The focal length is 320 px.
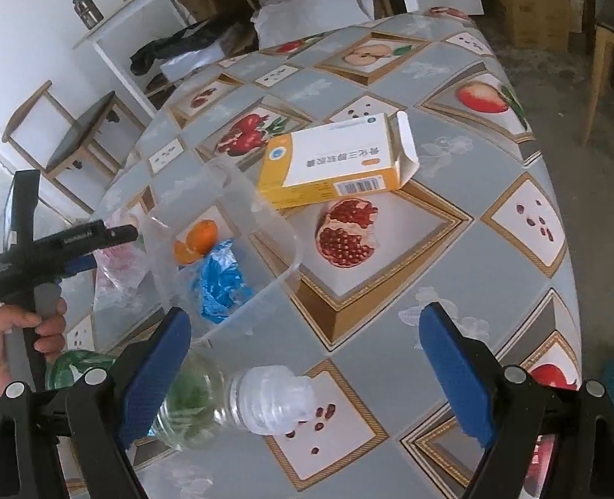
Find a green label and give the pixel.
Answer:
[81,366]

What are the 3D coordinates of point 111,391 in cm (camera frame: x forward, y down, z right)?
(6.8, 3.9, -5.1)

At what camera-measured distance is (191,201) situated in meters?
0.345

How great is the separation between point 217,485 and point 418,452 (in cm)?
13.8

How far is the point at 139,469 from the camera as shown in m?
0.197

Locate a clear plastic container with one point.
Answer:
[222, 252]

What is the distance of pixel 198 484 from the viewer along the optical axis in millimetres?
180

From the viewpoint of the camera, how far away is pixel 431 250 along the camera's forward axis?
8.31 inches

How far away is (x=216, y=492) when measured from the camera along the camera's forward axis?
0.568 ft

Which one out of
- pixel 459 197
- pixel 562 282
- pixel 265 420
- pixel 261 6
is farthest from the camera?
pixel 261 6

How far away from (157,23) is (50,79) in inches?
26.44

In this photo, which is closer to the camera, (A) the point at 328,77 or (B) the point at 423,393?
(B) the point at 423,393

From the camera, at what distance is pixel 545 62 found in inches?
33.17

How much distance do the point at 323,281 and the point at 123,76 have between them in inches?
50.55

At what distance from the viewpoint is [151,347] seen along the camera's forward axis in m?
0.087

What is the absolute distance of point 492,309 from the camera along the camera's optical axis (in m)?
0.172

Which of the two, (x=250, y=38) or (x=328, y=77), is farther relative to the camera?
(x=250, y=38)

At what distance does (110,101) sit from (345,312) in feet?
4.728

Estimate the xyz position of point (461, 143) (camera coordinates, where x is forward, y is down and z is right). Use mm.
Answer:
(244, -89, 134)

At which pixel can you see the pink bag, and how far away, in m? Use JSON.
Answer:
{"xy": [117, 267], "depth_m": 0.324}
